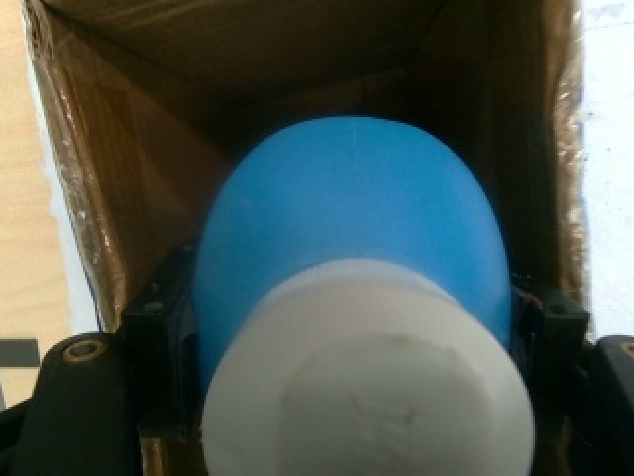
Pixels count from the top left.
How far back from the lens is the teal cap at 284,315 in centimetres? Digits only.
No teal cap in view
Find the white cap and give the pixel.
367,387
